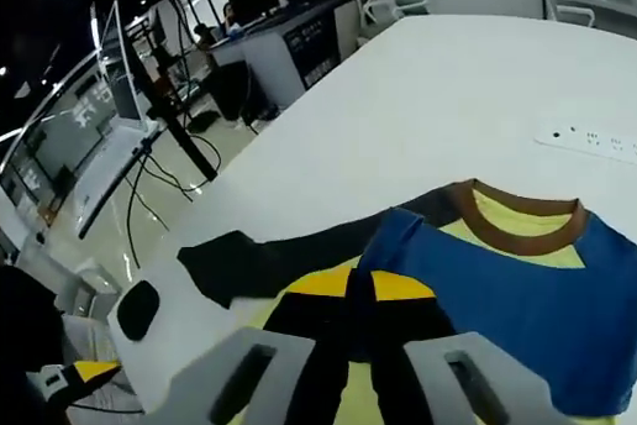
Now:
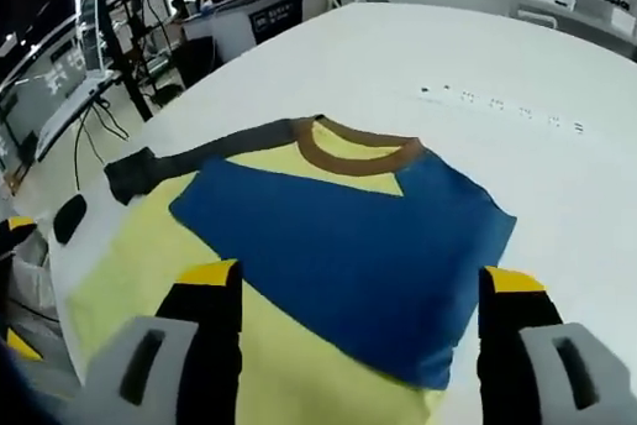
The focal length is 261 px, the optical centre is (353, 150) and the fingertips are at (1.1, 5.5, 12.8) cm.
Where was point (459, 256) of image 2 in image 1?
out of view
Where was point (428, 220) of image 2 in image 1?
[608, 287]
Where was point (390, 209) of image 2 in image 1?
[580, 284]
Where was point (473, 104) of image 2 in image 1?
[599, 147]
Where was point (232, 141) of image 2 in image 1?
[390, 223]
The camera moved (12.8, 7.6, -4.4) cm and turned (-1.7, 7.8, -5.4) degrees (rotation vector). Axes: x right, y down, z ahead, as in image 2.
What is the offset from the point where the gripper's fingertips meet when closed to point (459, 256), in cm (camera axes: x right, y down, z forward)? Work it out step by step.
In image 1: out of view, so can't triangulate
Estimated depth ≈ 16.2 cm
Right of the camera ≈ 7.5 cm
Down from the camera ≈ 7.5 cm
Offset = (right, down, depth) - fingertips = (7.5, 7.5, 16.2) - (1.1, 5.5, 12.8) = (6.4, 2.0, 3.4) cm
Between the fingers? no
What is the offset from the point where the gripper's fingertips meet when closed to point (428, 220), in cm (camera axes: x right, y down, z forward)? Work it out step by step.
In image 1: (608, 287)
Lens distortion: too large to triangulate
Estimated depth ≈ 19.0 cm
Right of the camera ≈ 5.8 cm
Down from the camera ≈ 5.4 cm
Offset = (right, down, depth) - fingertips = (5.8, 5.4, 19.0) - (1.1, 5.5, 12.8) = (4.7, -0.1, 6.2) cm
Between the fingers? no
